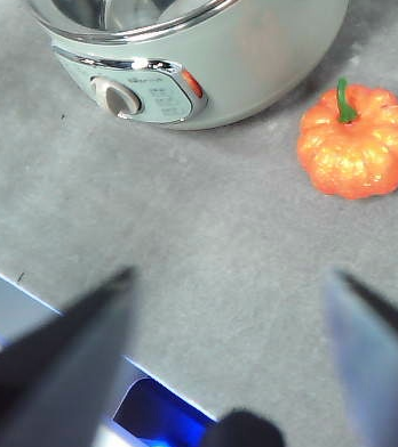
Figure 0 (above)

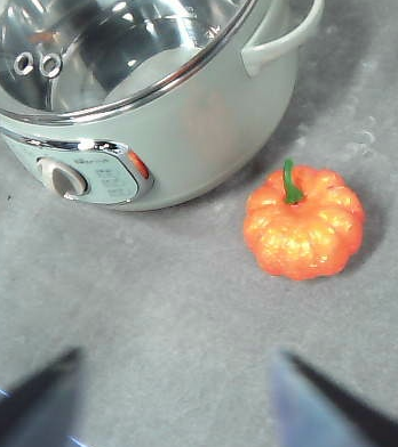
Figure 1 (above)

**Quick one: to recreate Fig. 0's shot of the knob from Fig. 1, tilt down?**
yes

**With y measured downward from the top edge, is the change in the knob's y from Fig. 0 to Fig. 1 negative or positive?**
positive

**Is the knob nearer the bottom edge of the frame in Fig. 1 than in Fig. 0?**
yes

